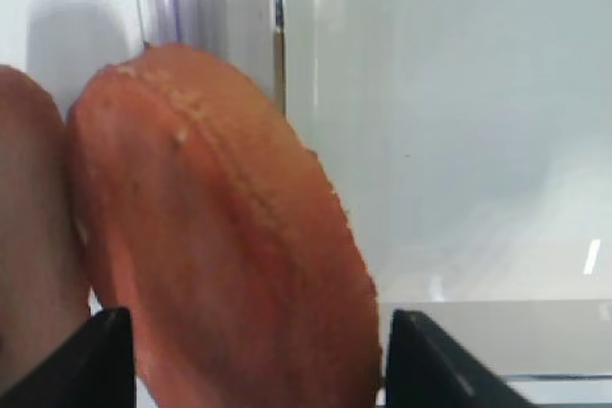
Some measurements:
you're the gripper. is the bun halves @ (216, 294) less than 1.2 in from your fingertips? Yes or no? Yes.
